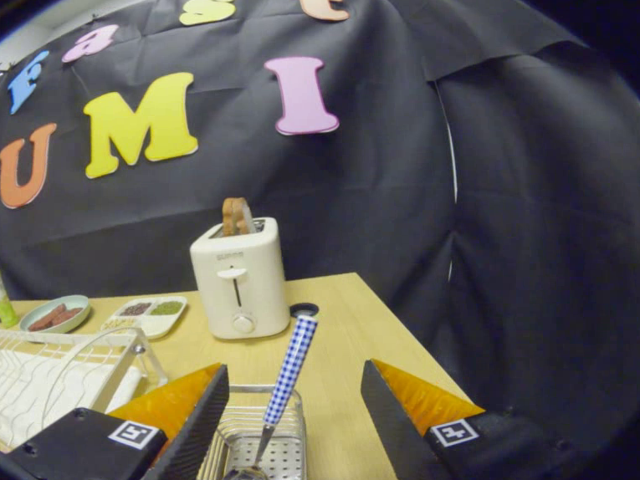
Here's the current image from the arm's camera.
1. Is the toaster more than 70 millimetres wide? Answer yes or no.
yes
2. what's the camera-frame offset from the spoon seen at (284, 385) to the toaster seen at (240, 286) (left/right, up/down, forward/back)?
left by 67 millimetres, then up by 45 millimetres, then forward by 212 millimetres
